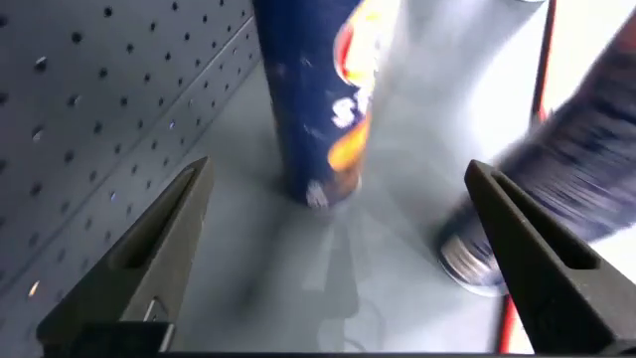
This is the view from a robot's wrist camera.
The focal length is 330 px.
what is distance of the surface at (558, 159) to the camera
roughly 14.0 centimetres

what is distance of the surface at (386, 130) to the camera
roughly 31.1 centimetres

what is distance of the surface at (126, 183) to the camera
roughly 26.4 centimetres

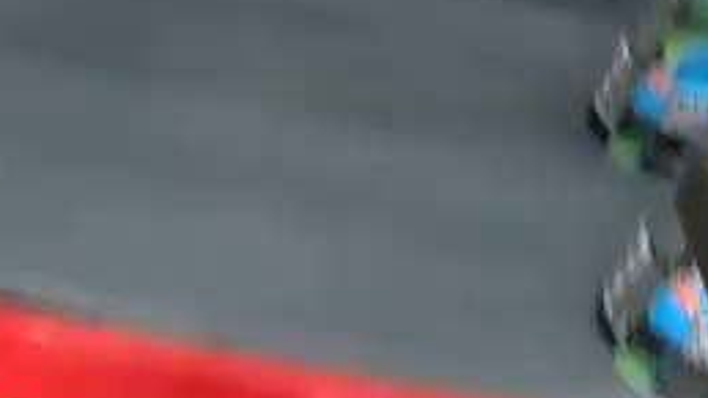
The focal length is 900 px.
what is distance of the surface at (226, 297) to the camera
roughly 31.5 centimetres

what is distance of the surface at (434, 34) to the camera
roughly 50.0 centimetres

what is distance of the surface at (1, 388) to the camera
roughly 29.4 centimetres

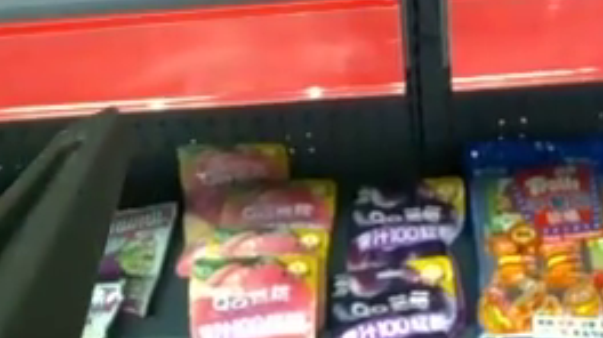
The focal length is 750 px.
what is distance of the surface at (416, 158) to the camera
roughly 75.8 centimetres

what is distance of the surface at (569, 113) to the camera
roughly 71.0 centimetres

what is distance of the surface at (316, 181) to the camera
roughly 76.8 centimetres

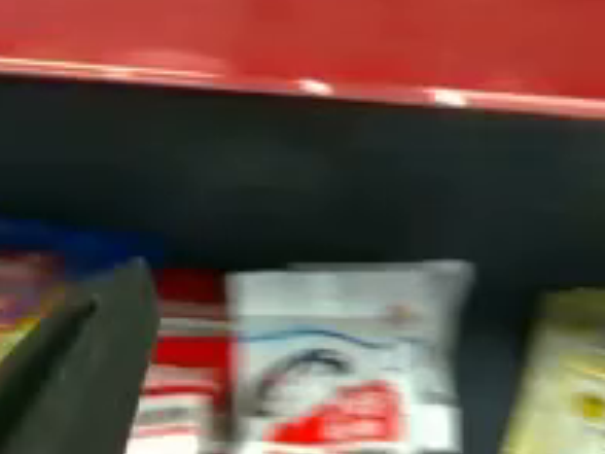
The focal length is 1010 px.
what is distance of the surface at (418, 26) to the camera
roughly 33.2 centimetres

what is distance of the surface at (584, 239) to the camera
roughly 76.0 centimetres

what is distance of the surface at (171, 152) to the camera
roughly 82.9 centimetres

